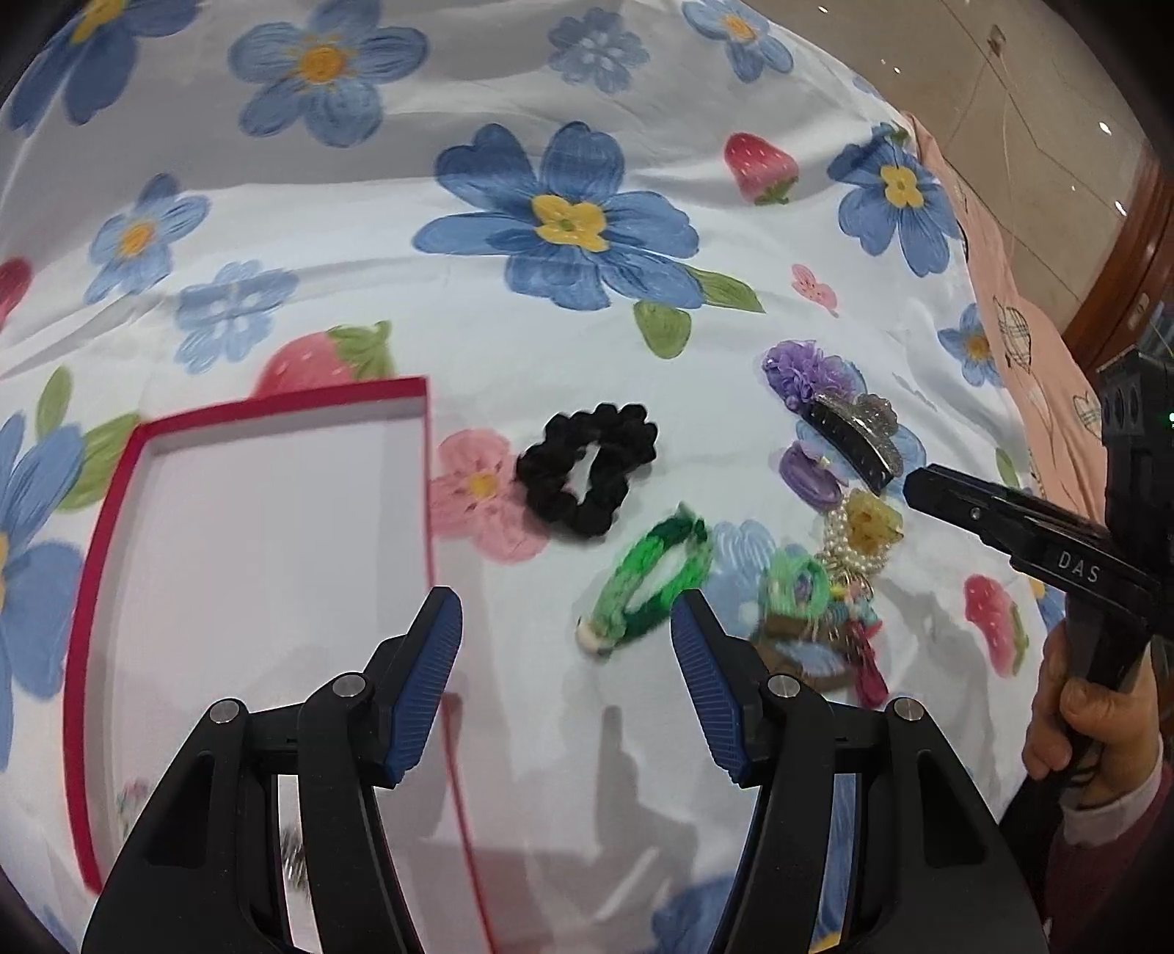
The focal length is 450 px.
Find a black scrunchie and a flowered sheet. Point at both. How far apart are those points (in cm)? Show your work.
Black scrunchie: at (625, 439), depth ~ 23.9 cm
Flowered sheet: at (544, 210), depth ~ 37.8 cm
Offset in the image plane ~ 24.4 cm
Depth offset = 37.8 - 23.9 = 13.9 cm
Distance = sqrt(offset in the image plane**2 + depth offset**2) = sqrt(24.4**2 + 13.9**2) = 28.1 cm
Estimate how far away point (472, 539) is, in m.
0.216
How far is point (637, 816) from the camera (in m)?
0.150
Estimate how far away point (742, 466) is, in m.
0.273
